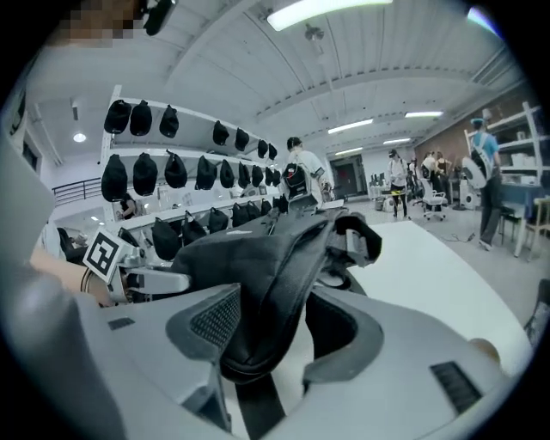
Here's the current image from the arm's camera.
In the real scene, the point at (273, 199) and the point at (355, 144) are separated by 4.83 metres, point to point.
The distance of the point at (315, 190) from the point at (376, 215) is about 2.90 metres.
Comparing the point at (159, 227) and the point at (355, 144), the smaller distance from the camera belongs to the point at (159, 227).
